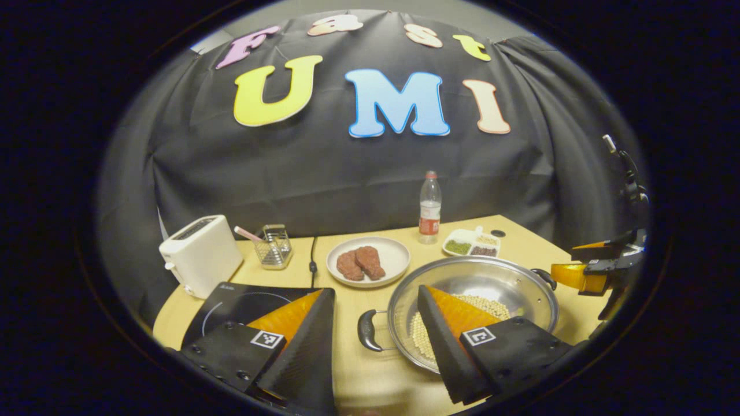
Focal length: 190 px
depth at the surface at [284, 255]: 475 millimetres.
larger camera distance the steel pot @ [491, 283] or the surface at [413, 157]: The surface at [413, 157].
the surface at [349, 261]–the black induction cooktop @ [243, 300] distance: 283 millimetres.
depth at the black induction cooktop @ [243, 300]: 249 millimetres.
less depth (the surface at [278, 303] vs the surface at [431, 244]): The surface at [278, 303].
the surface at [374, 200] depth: 633 millimetres.
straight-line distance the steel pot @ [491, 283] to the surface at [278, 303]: 394 millimetres.
